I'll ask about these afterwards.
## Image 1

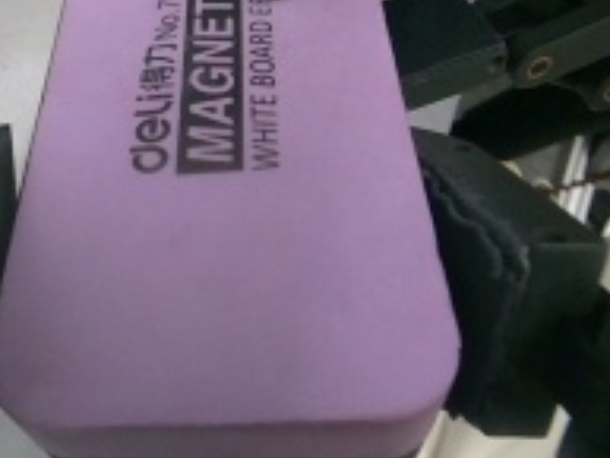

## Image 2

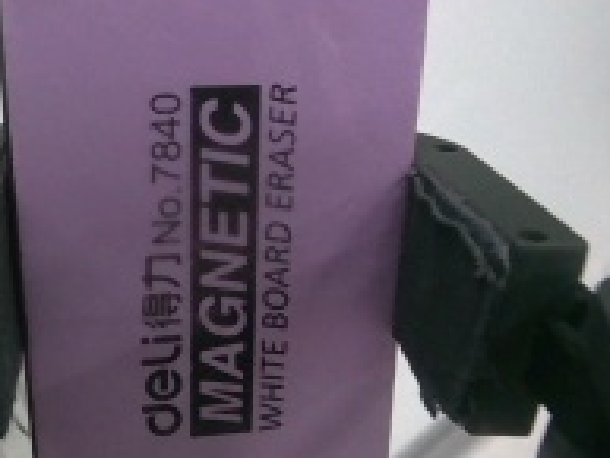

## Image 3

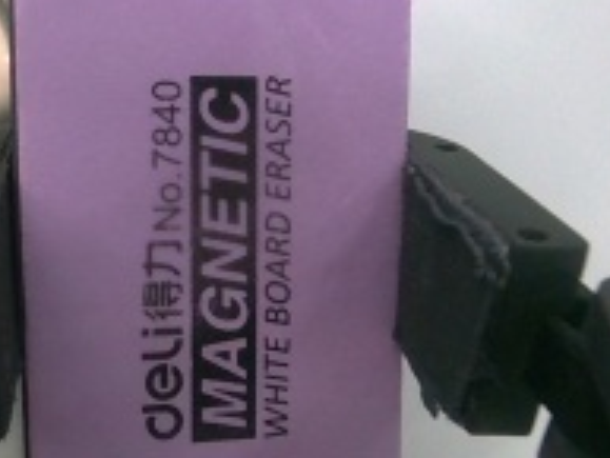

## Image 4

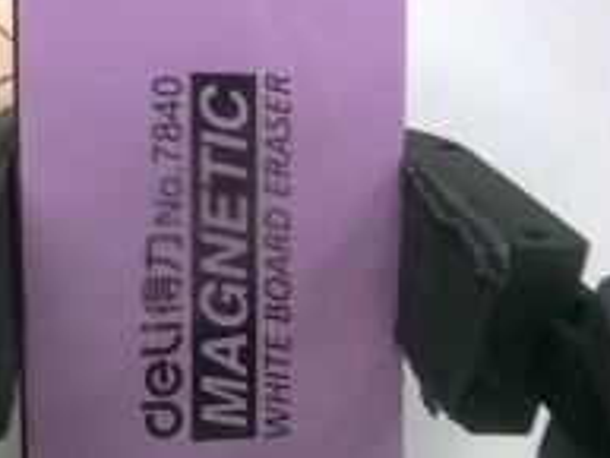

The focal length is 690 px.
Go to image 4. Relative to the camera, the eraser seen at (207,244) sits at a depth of 0.10 m.
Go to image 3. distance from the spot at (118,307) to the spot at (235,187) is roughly 0.02 m
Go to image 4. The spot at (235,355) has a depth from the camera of 0.10 m.
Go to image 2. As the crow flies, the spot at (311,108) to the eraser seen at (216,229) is 0.02 m.
